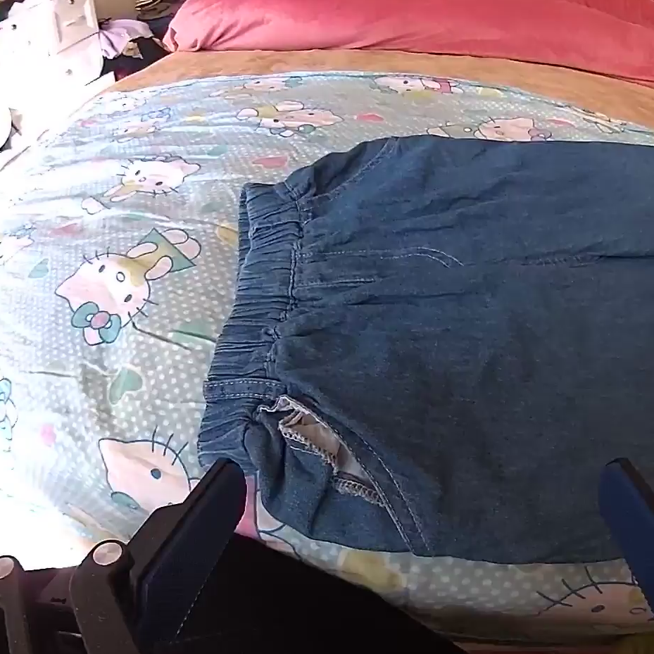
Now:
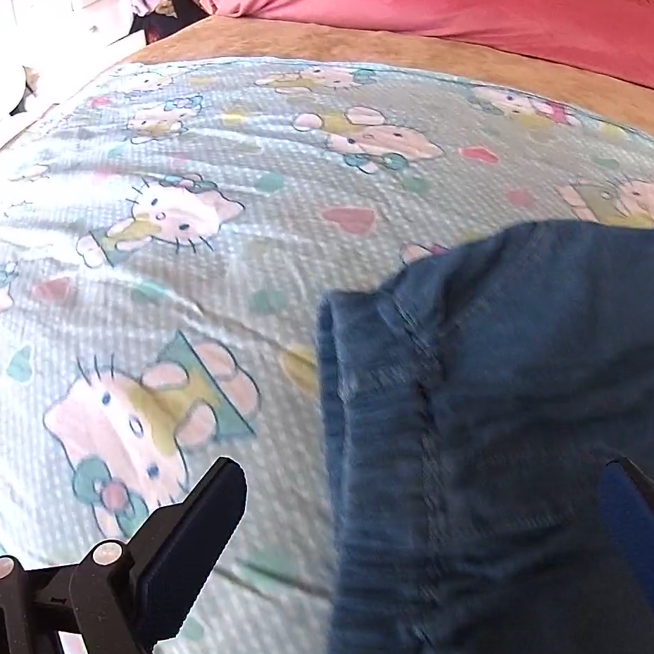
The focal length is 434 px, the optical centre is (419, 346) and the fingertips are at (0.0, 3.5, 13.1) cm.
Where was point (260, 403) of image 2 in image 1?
[200, 250]
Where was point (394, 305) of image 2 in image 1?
[284, 185]
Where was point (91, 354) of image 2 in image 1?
[93, 250]
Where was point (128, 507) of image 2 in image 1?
[108, 323]
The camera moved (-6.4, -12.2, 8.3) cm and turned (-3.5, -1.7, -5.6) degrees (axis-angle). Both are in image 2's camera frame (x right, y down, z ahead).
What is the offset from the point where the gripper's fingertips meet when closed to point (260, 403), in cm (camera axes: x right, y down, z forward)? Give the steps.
In image 1: (200, 250)
Lens distortion: too large to triangulate
Depth by eye ≈ 18.7 cm
Right of the camera ≈ -7.2 cm
Down from the camera ≈ 2.6 cm
From the fingertips = (right, down, depth) - fingertips = (-7.2, 2.6, 18.7) - (0.0, 3.5, 13.1) = (-7.2, -0.9, 5.6) cm
Would the fingertips close on that exact spot? no
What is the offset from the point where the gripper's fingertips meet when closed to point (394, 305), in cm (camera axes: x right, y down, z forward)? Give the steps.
In image 1: (284, 185)
Lens distortion: too large to triangulate
Depth by eye ≈ 19.7 cm
Right of the camera = (x - centre x) * depth / focal length = (394 - 419) * 19.7 / 434 = -1.1 cm
Down from the camera = (y - centre y) * depth / focal length = (305 - 346) * 19.7 / 434 = -1.9 cm
From the fingertips = (right, down, depth) - fingertips = (-1.1, -1.9, 19.7) - (0.0, 3.5, 13.1) = (-1.1, -5.4, 6.6) cm
Would the fingertips close on that exact spot? no
